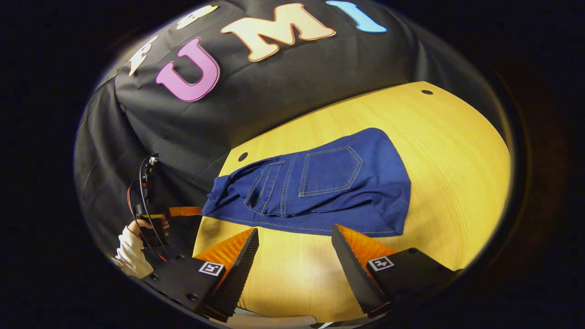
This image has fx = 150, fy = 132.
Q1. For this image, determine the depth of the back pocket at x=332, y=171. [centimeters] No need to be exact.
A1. 29

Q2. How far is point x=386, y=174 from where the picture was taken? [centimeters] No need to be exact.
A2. 22

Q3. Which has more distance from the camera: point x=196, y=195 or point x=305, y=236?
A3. point x=196, y=195

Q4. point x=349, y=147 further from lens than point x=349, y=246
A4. Yes.

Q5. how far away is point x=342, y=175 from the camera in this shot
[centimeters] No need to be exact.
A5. 27

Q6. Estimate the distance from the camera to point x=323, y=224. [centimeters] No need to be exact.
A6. 26

